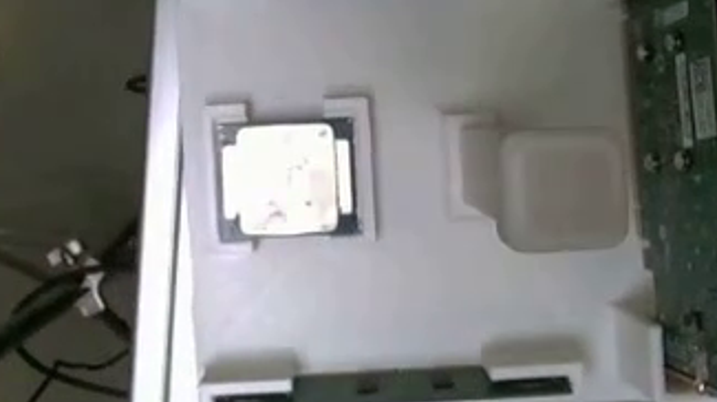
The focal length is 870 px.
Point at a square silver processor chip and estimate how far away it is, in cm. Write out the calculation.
Position in the image: (285, 173)
Edges: (219, 183), (351, 176)
Size in pixels = sqrt((351 - 219)**2 + (183 - 176)**2) = 132 px
Actual size ~ 5.1 cm
Depth = focal length * actual size / size in pixels = 870 * 5.1 / 132 = 33.6 cm
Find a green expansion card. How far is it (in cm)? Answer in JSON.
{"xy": [678, 23], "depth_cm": 29.4}
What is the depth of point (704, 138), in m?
0.279
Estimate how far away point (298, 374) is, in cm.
34.8
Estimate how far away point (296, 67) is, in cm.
34.7
